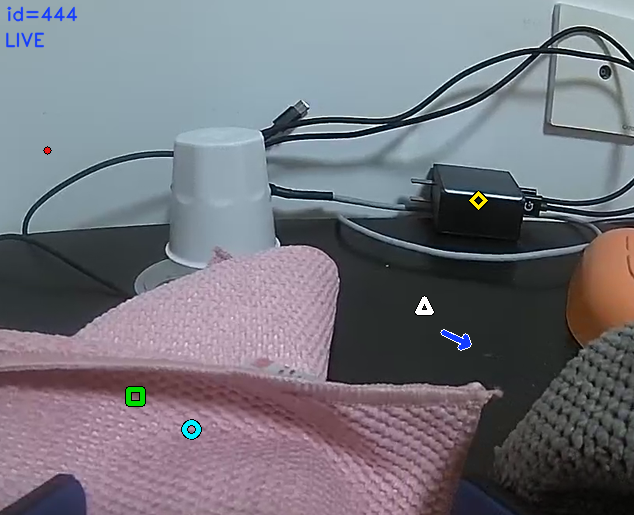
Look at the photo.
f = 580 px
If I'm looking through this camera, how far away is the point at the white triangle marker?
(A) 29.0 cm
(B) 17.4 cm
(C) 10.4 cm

A

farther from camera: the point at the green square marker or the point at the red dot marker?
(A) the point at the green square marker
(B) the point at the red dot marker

B

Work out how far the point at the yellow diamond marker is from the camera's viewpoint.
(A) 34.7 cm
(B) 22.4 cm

A

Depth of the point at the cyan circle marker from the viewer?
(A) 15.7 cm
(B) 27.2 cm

A

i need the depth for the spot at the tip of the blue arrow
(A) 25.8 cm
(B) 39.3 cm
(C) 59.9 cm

A

